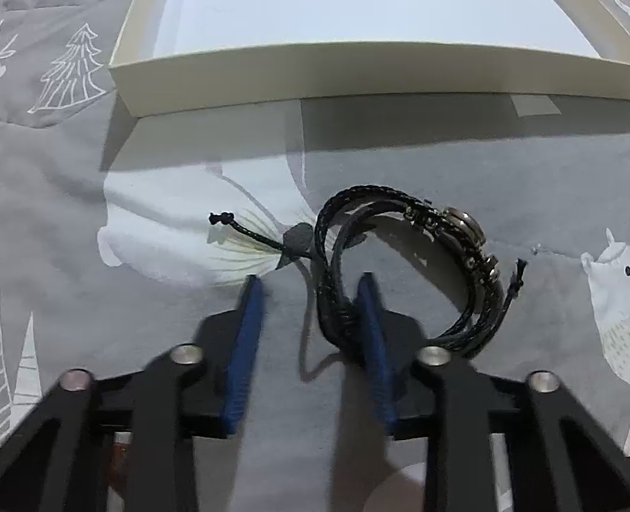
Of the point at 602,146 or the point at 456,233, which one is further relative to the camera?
the point at 602,146

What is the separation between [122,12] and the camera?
0.190 metres

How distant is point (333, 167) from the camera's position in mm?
151

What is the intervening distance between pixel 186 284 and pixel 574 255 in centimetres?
16.4

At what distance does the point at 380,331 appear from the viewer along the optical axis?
9.4cm

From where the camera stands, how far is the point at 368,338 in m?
0.100

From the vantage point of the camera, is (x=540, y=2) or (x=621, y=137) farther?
(x=540, y=2)

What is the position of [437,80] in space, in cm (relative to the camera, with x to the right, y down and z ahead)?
(6.0, -8.2, 15.8)

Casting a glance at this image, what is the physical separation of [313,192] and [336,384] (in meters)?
0.073

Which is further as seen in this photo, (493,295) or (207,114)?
(207,114)

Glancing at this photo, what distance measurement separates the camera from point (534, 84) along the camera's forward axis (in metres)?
0.165

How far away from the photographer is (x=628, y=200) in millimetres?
152

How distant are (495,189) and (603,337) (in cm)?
8.6

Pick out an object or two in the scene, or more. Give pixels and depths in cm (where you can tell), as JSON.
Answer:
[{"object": "empty white box", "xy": [369, 81], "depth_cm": 15.6}, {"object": "black braided bracelet", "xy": [405, 268]}]

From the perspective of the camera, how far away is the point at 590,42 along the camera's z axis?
7.90 inches

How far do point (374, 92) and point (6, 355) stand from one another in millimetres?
206

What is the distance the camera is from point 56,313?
12.3 centimetres

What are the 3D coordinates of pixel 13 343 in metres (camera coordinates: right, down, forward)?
(-0.125, 0.043, 0.117)
